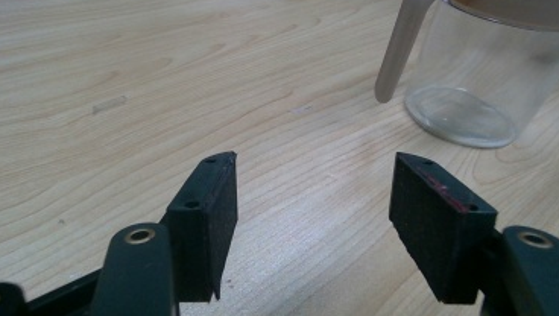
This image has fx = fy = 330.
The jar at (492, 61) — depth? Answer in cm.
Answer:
17.3
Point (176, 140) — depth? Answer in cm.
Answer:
19.4
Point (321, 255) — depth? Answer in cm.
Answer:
14.4
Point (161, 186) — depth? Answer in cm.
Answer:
16.8
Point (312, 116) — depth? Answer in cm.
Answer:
22.0
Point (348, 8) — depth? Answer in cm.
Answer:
37.8
